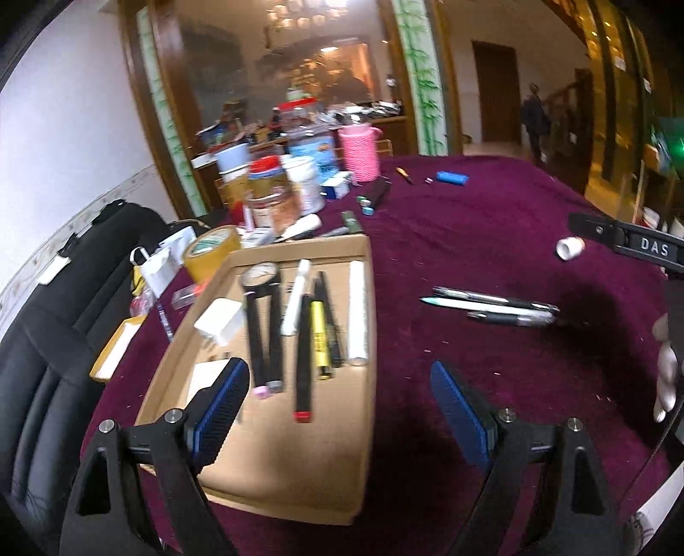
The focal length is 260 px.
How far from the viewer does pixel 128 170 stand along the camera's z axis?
1.110 metres

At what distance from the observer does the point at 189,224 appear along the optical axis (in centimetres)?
125.4

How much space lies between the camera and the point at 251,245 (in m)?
0.377

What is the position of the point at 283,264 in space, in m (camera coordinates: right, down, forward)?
(-0.078, -0.032, 0.359)

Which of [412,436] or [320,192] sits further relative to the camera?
[320,192]

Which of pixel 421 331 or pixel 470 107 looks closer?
pixel 421 331

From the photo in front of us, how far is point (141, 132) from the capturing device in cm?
107.7

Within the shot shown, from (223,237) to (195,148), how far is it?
3.959 feet

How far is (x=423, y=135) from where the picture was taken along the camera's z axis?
4.025 feet

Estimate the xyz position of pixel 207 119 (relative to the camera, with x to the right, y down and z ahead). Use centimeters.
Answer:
(-79.8, -101.3, 119.9)

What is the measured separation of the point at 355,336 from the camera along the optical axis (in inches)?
9.22

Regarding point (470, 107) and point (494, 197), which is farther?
point (470, 107)

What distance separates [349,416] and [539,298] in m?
0.235

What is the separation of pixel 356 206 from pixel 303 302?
27.1cm

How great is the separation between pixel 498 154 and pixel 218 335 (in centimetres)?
432.7

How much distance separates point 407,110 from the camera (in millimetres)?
1039

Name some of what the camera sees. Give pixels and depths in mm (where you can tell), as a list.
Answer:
- black sofa (51, 342)
- yellow tape roll (212, 252): 358 mm
- shallow cardboard tray (274, 471): 159 mm

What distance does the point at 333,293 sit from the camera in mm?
302
